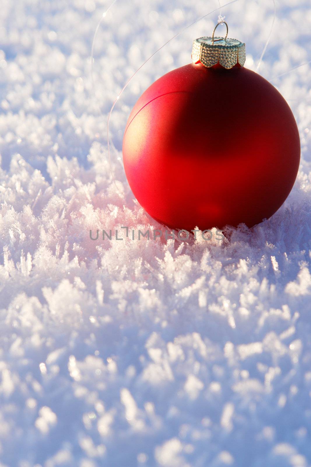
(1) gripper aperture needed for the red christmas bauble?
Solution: approx. 0.060 m
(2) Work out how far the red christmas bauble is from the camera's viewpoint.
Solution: approx. 0.234 m
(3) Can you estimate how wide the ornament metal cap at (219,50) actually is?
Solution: approx. 0.018 m
